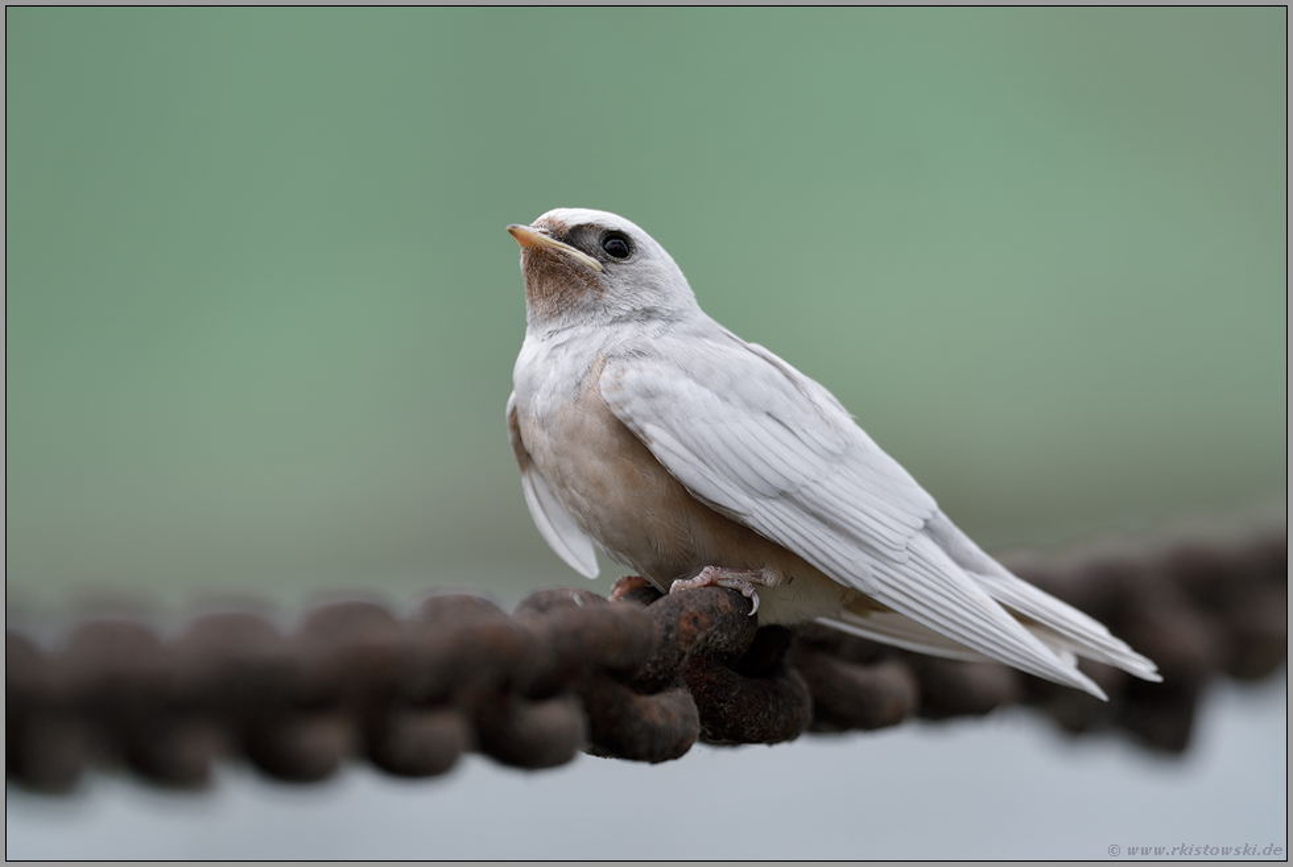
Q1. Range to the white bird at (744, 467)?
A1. Around 28.8cm.

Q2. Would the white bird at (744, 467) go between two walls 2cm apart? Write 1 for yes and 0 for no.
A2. 0

